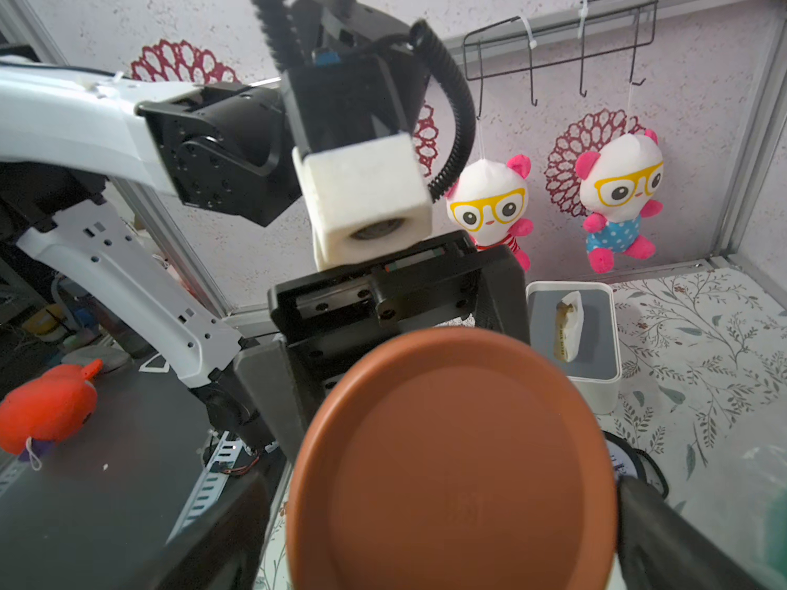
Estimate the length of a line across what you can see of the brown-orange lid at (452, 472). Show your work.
Physical span ≈ 7.4 cm
Edge pixels: (294, 472), (611, 472)
Span in the image = 611 - 294 = 317 px
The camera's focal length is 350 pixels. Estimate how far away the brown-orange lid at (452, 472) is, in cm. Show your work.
Distance = focal length · physical span / span in the image = 350 · 7.4 / 317 = 8.2 cm
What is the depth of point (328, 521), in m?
0.081
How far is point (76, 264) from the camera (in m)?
0.316
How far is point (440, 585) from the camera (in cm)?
8.2
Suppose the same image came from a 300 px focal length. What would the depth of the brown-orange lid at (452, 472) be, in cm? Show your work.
Distance = focal length · physical span / span in the image = 300 · 7.4 / 317 = 7.0 cm
